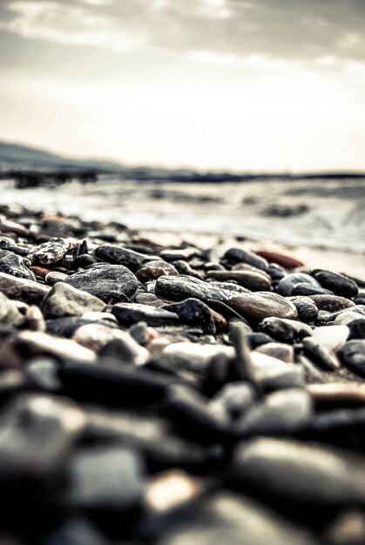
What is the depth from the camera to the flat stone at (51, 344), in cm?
43.0
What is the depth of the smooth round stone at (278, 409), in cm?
35.8
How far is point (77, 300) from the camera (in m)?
0.570
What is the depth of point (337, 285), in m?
0.746
